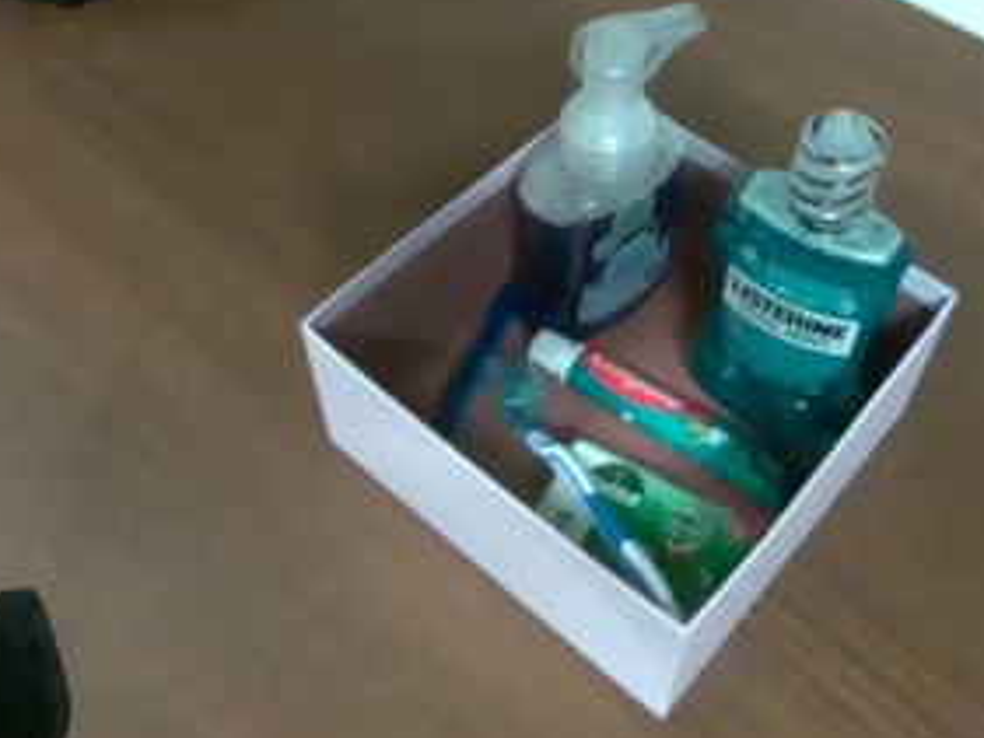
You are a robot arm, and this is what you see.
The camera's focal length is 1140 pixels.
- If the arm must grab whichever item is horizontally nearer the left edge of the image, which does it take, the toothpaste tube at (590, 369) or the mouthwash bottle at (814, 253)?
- the toothpaste tube
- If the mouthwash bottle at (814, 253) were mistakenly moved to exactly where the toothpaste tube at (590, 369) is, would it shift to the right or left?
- left
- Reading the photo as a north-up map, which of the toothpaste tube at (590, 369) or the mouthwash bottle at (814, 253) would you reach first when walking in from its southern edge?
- the toothpaste tube
